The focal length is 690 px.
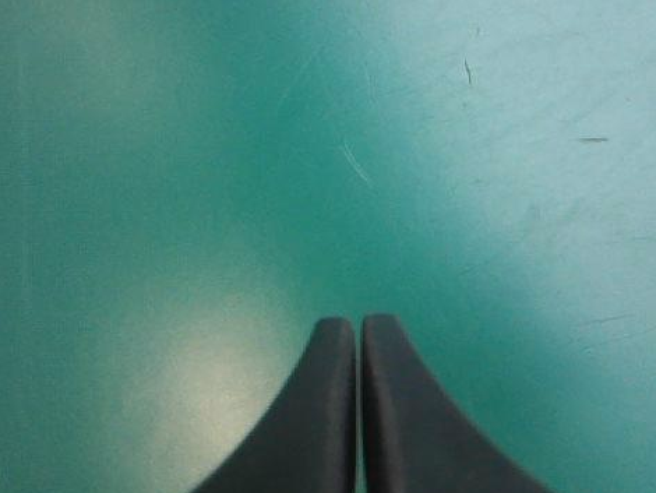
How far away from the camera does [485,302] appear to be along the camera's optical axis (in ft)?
0.811

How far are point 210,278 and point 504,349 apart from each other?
0.113 meters

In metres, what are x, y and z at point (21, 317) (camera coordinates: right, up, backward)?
(-0.123, -0.028, -0.289)

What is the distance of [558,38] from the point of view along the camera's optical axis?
0.799 ft

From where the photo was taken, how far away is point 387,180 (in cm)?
25.6

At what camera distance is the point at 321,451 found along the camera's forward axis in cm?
7.9

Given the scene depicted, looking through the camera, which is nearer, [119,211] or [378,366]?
[378,366]

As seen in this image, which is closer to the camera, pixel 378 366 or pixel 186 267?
pixel 378 366

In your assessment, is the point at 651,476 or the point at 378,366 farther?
the point at 651,476

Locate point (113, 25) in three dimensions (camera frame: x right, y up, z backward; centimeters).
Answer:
(-8.9, 9.2, -28.4)

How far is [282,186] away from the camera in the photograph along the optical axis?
26.5 cm

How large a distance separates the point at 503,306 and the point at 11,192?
203 millimetres

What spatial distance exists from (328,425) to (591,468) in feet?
0.606

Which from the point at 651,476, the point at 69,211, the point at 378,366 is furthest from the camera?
the point at 69,211

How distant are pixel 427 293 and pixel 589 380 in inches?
2.42

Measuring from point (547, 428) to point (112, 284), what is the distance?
0.564ft

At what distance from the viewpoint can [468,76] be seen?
9.87 inches

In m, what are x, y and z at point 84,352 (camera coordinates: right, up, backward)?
(-0.096, -0.041, -0.282)

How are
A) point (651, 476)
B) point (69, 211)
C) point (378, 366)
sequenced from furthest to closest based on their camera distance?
point (69, 211)
point (651, 476)
point (378, 366)

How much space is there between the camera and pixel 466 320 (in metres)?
0.248

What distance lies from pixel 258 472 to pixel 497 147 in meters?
0.195

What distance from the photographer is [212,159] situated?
0.272 meters

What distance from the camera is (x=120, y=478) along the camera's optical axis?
277 mm
